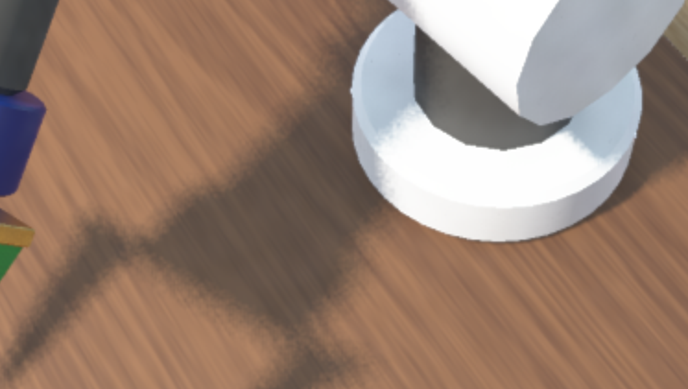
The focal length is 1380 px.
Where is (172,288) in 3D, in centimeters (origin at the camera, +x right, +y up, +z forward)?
(-7.6, -4.2, 61.4)

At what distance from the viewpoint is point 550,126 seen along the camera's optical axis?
0.609 metres

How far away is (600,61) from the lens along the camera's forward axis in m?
0.556

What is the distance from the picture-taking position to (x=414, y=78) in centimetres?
63.1

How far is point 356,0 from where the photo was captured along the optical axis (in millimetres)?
713

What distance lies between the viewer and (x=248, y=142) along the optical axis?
0.661 m

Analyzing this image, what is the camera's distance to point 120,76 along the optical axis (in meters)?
0.685

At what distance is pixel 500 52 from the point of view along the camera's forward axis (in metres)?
0.520

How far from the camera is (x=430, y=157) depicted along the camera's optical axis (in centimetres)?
61.1

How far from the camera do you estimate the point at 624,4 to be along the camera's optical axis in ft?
1.758
